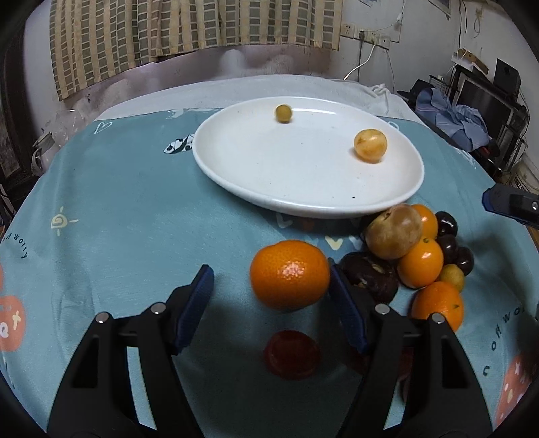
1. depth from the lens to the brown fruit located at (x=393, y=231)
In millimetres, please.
106 mm or so.
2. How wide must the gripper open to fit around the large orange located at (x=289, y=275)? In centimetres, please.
About 4.4 cm across.
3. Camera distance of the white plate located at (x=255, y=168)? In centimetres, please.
I'd say 20.4 cm.
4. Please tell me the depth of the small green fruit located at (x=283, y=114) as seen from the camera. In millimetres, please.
Looks like 268 mm.
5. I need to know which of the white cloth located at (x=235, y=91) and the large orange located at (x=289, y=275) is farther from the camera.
That's the white cloth.
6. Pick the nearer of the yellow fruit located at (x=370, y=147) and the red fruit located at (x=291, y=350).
Going with the red fruit.
